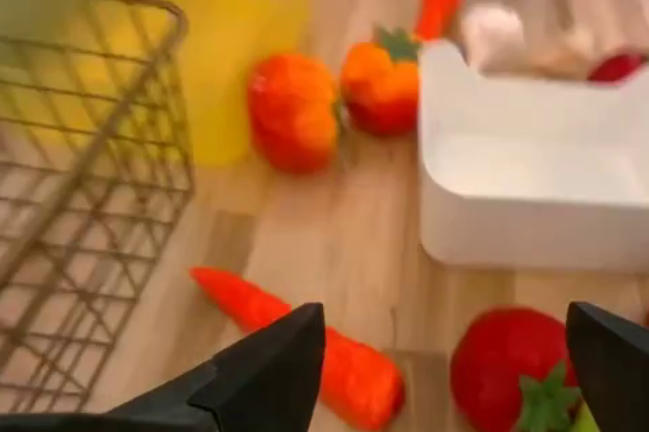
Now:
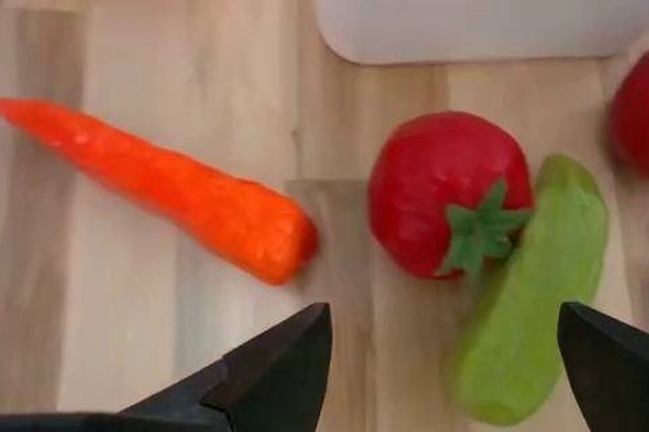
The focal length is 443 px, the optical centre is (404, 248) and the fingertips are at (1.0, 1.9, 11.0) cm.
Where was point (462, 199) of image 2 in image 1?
[532, 374]
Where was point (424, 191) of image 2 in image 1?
[501, 365]
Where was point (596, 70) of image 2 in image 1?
[635, 284]
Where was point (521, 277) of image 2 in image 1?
out of view
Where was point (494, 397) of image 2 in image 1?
out of view
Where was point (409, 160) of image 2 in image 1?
[489, 339]
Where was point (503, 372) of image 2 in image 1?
out of view
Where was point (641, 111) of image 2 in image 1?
out of view
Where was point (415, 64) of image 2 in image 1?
[490, 266]
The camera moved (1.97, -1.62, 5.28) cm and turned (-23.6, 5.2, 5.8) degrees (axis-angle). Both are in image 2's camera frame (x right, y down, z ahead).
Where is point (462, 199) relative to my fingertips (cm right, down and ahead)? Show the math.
Match in image 1: (532, 374)
Lens distortion: small
Corrected for the turn = (532, 374) rotated by (23.6, -5.2, -5.8) degrees = (489, 176)
Disparity in x = 489 - 462 = 27 px
Pixels from centre = 489 - 404 = 85 px
Depth = (focal length * move right - pixels from centre * move ahead) / disparity = (443 * 1.97 - 85 * 5.28) / 27 = (872.71 - 448.8) / 27 = 423.91 / 27 = 15.7 cm
Right of the camera = (x - centre x) * depth / focal length = (462 - 404) * 15.7 / 443 = 2.1 cm
Down from the camera = (y - centre y) * depth / focal length = (199 - 248) * 15.7 / 443 = -1.7 cm
From the fingertips = (right, down, depth) - fingertips = (2.1, -1.7, 15.7) - (1.0, 1.9, 11.0) = (1.1, -3.6, 4.7) cm
Between the fingers? no
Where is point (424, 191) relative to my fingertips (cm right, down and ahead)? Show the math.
Match in image 1: (501, 365)
Lens distortion: small
Corrected for the turn = (501, 365) rotated by (23.6, -5.2, -5.8) degrees = (460, 171)
Disparity in x = 460 - 424 = 36 px
Pixels from centre = 460 - 404 = 56 px
Depth = (focal length * move right - pixels from centre * move ahead) / disparity = (443 * 1.97 - 56 * 5.28) / 36 = (872.71 - 295.68) / 36 = 577.03 / 36 = 16.0 cm
Right of the camera = (x - centre x) * depth / focal length = (424 - 404) * 16.0 / 443 = 0.7 cm
Down from the camera = (y - centre y) * depth / focal length = (191 - 248) * 16.0 / 443 = -2.1 cm
From the fingertips = (right, down, depth) - fingertips = (0.7, -2.1, 16.0) - (1.0, 1.9, 11.0) = (-0.3, -4.0, 5.0) cm
Between the fingers? no
